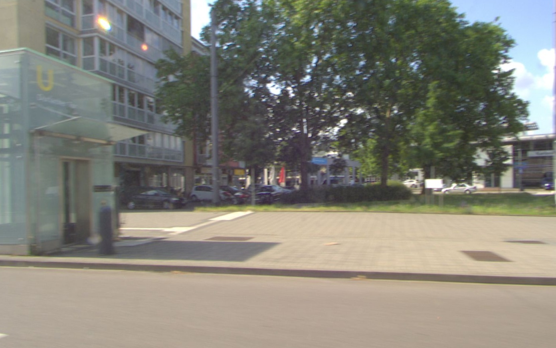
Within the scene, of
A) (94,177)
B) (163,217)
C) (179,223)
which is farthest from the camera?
(163,217)

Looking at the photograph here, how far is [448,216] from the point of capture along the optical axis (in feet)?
52.3

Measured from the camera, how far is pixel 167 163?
35813mm

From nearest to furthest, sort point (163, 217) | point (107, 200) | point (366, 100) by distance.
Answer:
point (107, 200) < point (163, 217) < point (366, 100)

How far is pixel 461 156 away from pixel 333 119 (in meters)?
11.7

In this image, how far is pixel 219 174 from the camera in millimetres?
50043

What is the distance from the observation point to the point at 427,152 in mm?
18767

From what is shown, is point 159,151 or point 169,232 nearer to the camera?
point 169,232

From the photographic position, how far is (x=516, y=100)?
3862 centimetres

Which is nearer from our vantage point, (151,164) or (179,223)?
(179,223)

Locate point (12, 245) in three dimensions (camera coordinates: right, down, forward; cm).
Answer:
(-586, 151, 883)

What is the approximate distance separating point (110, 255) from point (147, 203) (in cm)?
1860

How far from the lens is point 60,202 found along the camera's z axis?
460 inches

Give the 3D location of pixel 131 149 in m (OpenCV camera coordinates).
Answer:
(-11.40, -1.82, 31.06)

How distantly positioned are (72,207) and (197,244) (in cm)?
360

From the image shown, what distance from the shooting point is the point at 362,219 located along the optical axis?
49.3 ft

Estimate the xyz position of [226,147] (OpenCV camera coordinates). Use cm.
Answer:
(-281, -139, 2158)

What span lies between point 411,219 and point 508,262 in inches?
305

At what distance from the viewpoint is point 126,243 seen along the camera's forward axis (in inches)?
413

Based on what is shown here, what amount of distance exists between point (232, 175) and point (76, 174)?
140 ft

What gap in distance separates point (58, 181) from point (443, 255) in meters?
9.92

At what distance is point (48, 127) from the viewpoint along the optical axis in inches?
349

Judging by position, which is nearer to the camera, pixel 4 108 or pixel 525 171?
pixel 4 108
